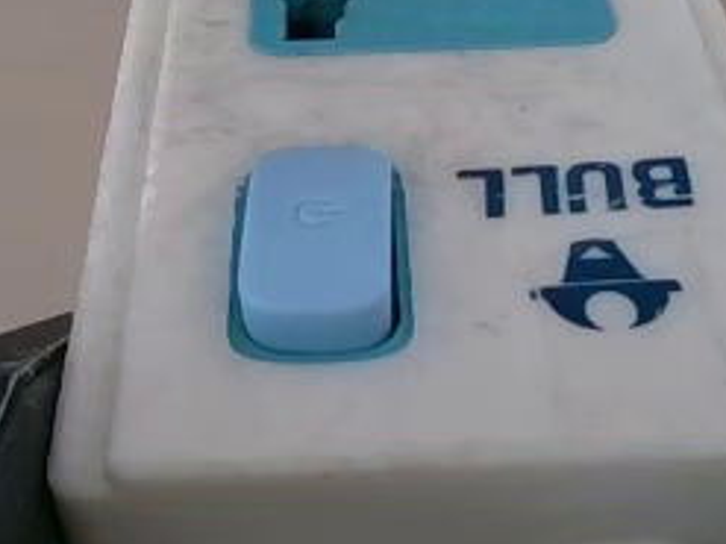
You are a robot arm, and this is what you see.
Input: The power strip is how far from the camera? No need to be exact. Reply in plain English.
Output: Measured from the camera, the power strip is 3 inches away.
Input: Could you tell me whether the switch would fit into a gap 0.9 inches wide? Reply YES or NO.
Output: YES
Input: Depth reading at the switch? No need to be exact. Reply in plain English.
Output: The camera sees the switch at a depth of 3 inches.
